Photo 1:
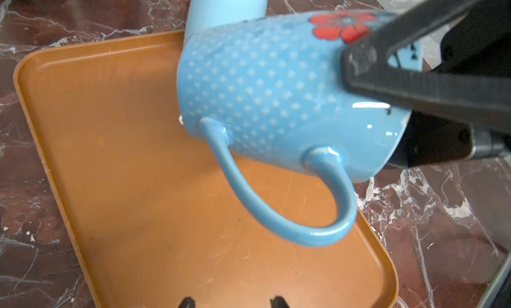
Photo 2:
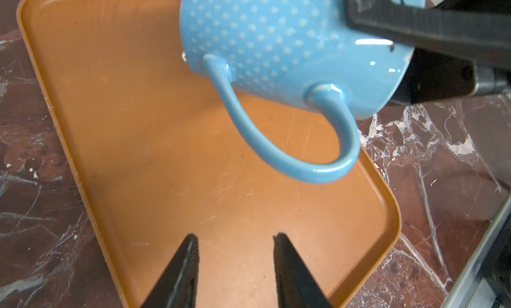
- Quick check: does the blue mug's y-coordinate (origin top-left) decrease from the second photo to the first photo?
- no
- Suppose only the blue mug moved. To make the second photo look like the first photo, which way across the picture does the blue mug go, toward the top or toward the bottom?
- toward the bottom
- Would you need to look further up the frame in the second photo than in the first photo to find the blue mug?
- yes
